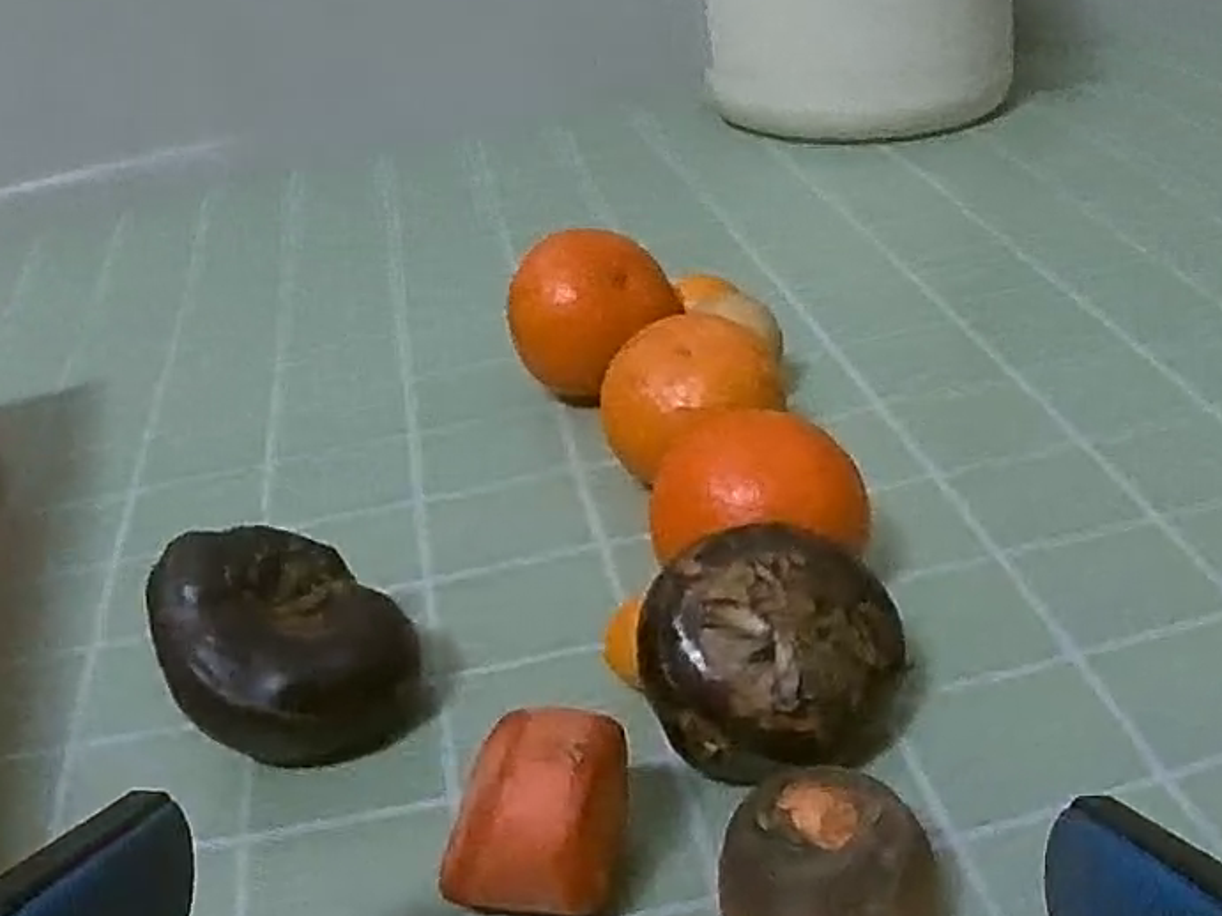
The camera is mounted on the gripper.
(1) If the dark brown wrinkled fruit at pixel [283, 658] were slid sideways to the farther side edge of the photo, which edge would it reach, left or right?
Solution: right
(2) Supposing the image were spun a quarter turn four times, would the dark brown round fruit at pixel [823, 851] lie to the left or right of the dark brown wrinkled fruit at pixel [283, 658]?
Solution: right
